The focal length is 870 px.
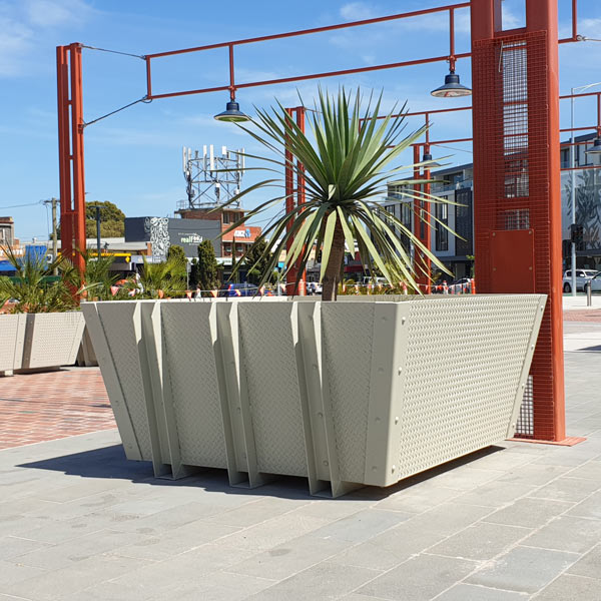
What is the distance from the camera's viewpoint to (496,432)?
6727 millimetres

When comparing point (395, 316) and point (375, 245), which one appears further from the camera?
point (375, 245)

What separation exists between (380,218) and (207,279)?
5580cm

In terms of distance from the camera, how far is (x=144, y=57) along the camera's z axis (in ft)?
49.8

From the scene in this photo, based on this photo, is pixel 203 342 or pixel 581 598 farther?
pixel 203 342

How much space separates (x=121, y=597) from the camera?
3.82m

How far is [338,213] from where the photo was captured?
643cm

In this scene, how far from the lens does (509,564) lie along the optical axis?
4141 millimetres

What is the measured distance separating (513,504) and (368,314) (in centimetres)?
146

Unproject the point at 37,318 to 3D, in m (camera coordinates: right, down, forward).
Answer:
(-4.19, 0.28, 13.93)

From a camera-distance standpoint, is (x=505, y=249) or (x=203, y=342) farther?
(x=505, y=249)

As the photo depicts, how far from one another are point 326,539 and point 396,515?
2.05 ft

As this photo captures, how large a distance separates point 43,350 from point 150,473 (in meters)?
8.22

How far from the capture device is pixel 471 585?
3855 mm

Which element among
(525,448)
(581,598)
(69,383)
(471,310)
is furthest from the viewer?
(69,383)

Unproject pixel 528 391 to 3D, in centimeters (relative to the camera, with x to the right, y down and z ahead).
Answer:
(192, 76, 735)

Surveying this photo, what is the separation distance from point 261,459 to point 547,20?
434cm

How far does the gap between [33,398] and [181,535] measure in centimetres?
689

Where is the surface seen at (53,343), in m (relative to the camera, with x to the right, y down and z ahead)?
(-4.01, 0.69, 14.18)

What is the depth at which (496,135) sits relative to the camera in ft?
24.8

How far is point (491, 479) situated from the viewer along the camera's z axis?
19.6 ft

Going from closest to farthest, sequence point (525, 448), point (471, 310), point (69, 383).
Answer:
point (471, 310) < point (525, 448) < point (69, 383)

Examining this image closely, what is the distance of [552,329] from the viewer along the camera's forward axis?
23.7 feet
